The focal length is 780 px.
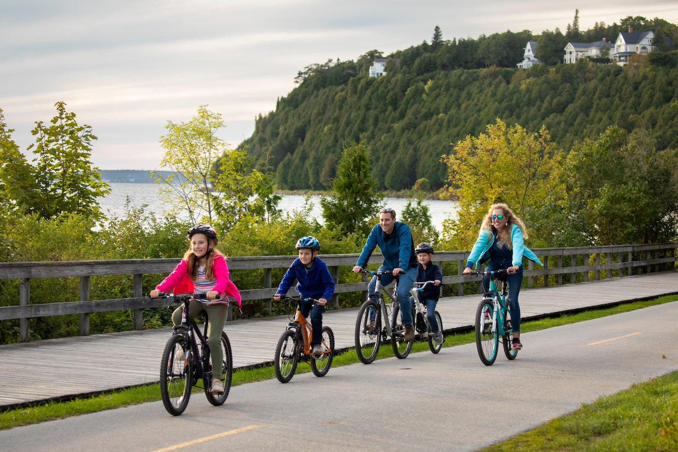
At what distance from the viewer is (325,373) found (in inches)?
368

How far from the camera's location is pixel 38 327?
12.5 m

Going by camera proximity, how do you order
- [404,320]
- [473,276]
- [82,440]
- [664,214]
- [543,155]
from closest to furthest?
[82,440], [404,320], [473,276], [664,214], [543,155]

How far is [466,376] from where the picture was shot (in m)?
9.20

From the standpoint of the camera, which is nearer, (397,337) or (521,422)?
(521,422)

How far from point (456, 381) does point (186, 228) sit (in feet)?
29.0

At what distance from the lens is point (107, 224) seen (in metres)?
18.1

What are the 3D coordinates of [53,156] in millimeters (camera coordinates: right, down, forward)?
(-7597, -1851, 20638)

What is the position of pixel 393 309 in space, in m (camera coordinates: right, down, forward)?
(0.73, 1.13, 10.50)

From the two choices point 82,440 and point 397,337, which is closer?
point 82,440

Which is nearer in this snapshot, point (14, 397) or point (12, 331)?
point (14, 397)

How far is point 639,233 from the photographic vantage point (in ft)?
112

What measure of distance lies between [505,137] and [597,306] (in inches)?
1811

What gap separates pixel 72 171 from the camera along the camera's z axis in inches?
811

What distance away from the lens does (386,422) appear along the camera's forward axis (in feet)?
22.2

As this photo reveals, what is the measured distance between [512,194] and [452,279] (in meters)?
42.5

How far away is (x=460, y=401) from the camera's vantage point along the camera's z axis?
25.2 feet

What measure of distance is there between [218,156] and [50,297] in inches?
662

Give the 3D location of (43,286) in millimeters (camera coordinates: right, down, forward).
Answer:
(-4839, 996, 12700)

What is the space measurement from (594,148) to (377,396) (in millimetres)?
29016

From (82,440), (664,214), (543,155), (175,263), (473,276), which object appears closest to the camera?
(82,440)

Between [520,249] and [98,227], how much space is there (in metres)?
12.0

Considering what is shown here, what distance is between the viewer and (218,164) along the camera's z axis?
29.8 m
